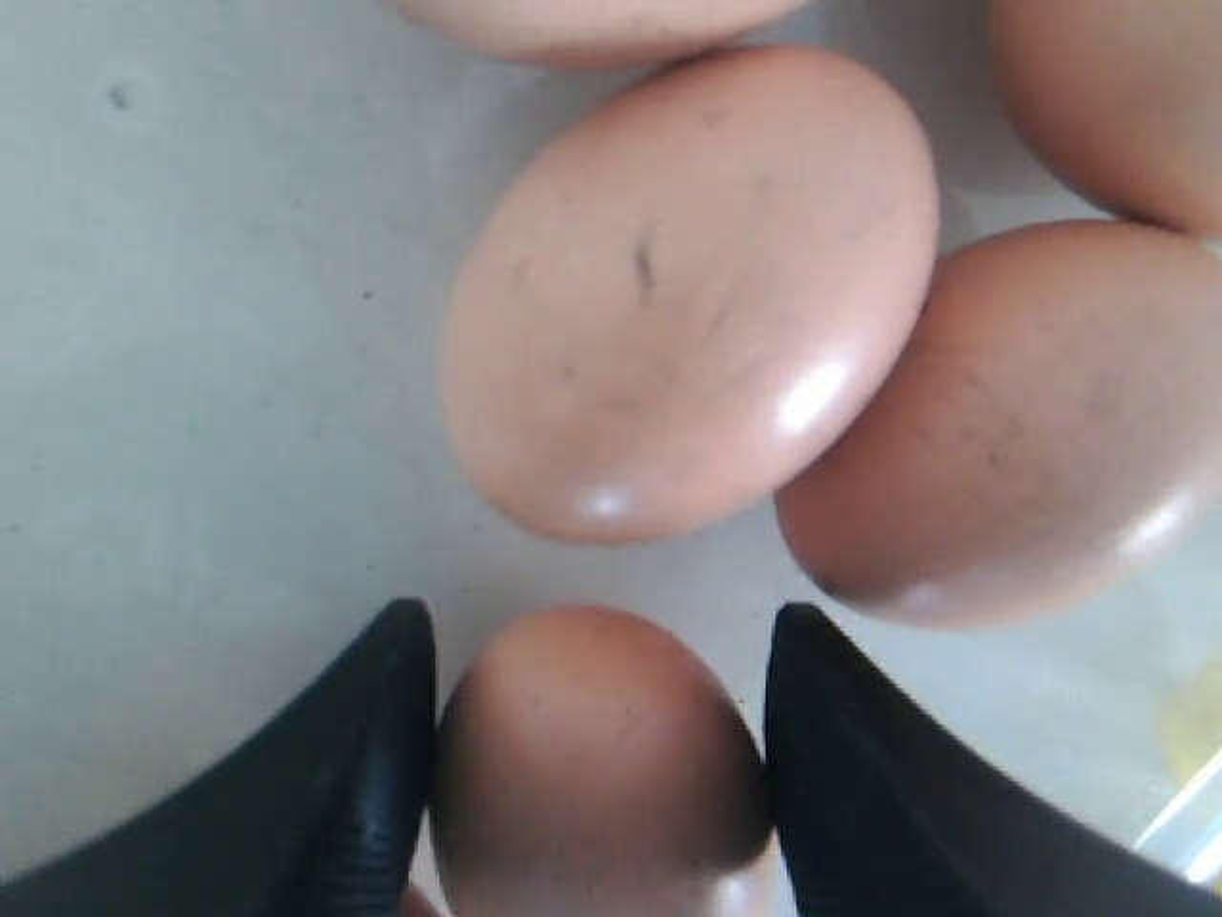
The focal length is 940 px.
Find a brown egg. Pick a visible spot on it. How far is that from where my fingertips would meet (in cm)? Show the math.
Where the fingertips would meet: at (603, 671), depth: about 12.0 cm
Brown egg: at (1037, 447), depth: about 9.6 cm
Forward = object depth - fingertip depth = 9.6 - 12.0 = -2.4 cm
Right of the fingertips: about 4.4 cm
Down from the fingertips: about -2.9 cm
Distance = sqrt(forward^2 + right^2 + down^2) = sqrt((-2.4)^2 + 4.4^2 + (-2.9)^2) = 5.8 cm
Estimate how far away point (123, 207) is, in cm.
11.0
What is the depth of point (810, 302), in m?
0.084
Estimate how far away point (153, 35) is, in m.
0.105
